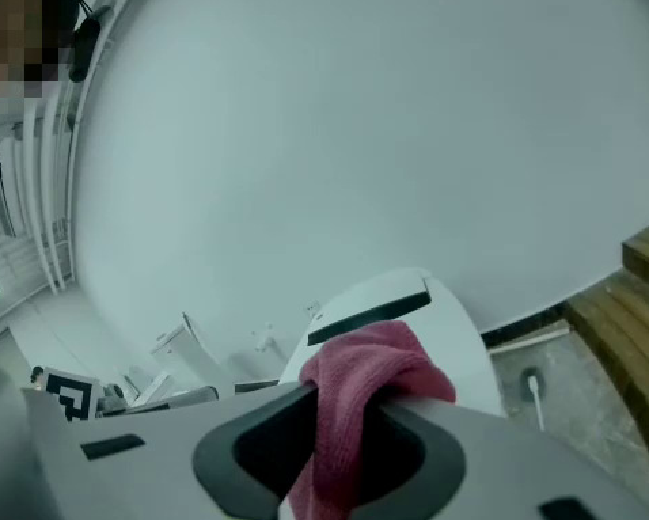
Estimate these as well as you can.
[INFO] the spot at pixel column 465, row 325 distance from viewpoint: 0.27 meters
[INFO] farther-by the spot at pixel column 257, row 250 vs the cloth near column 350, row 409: 0.74 meters
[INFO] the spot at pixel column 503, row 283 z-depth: 0.55 meters
